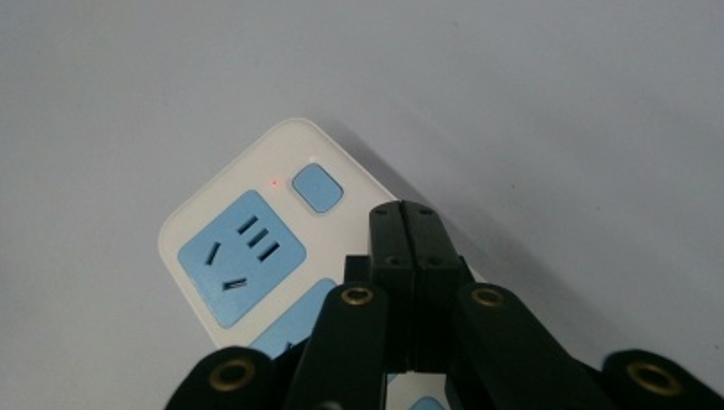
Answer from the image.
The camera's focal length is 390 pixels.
Looking through the camera, pixel 418,330 is about 0.08 m away.
Looking through the camera, pixel 717,140 is about 0.13 m away.
Looking through the camera, pixel 361,271 is about 0.09 m away.
Looking through the camera, pixel 323,187 is about 0.12 m away.
Looking through the camera, pixel 554,187 is about 0.14 m away.
Looking through the camera, pixel 597,187 is about 0.13 m away.
